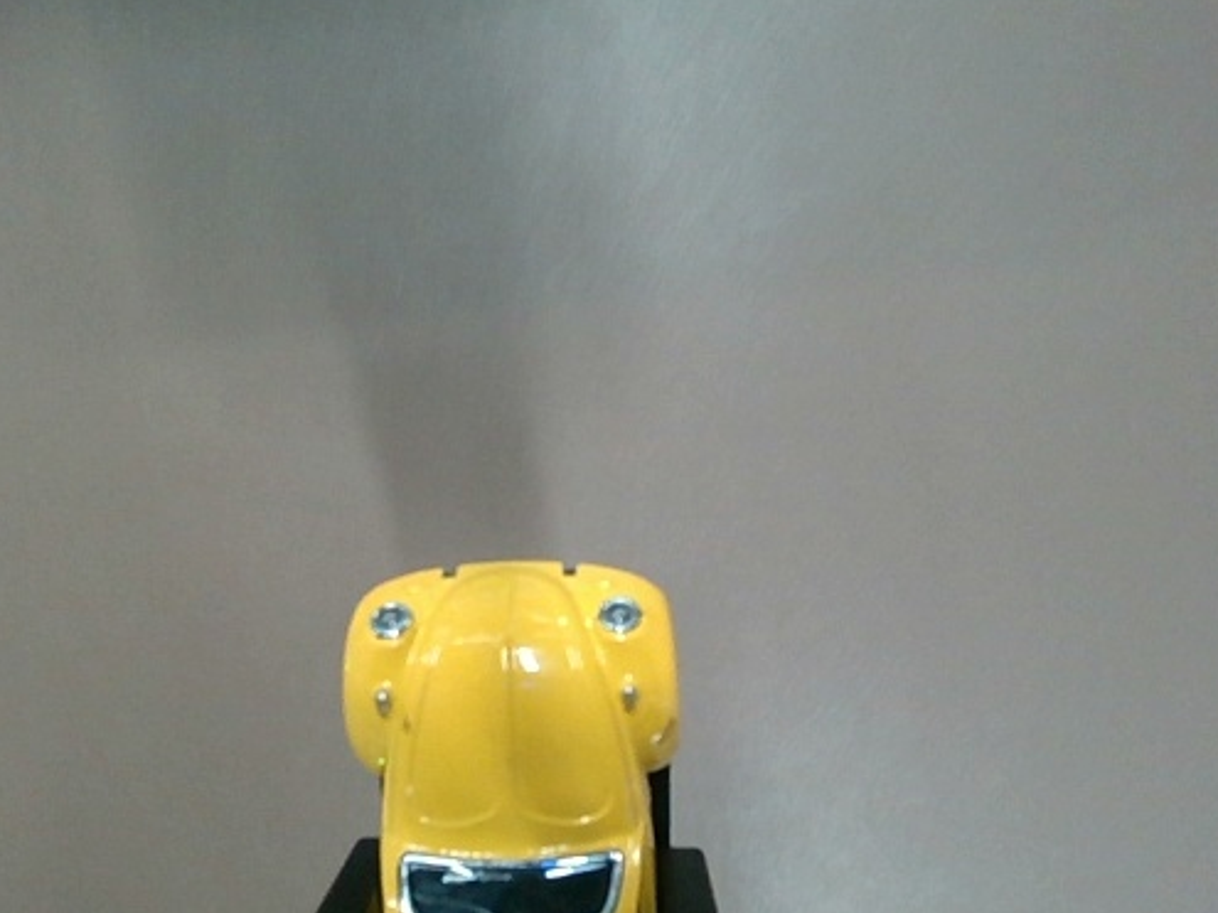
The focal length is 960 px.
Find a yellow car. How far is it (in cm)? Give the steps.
Location: (513, 685)
Edge pixels: (382, 856), (653, 856)
Size in pixels = 653 - 382 = 271 px
Actual size: about 3.7 cm
Distance = focal length * actual size / size in pixels = 960 * 3.7 / 271 = 13.1 cm
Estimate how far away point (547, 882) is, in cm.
12.7
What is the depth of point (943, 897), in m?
0.317
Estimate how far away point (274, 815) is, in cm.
32.0
